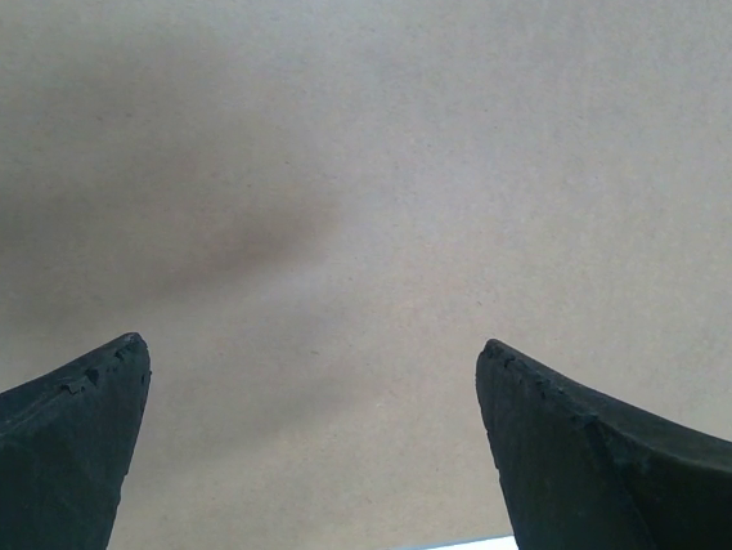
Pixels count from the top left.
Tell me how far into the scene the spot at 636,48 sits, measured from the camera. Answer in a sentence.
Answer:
The spot at 636,48 sits 240 mm from the camera.
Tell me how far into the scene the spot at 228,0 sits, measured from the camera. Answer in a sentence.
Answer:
The spot at 228,0 sits 185 mm from the camera.
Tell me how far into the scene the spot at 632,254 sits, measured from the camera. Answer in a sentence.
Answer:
The spot at 632,254 sits 276 mm from the camera.
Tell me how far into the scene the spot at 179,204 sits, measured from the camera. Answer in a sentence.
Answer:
The spot at 179,204 sits 201 mm from the camera.
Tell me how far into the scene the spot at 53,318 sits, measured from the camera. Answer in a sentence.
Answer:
The spot at 53,318 sits 201 mm from the camera.
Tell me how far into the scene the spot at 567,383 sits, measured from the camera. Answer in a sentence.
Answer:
The spot at 567,383 sits 111 mm from the camera.
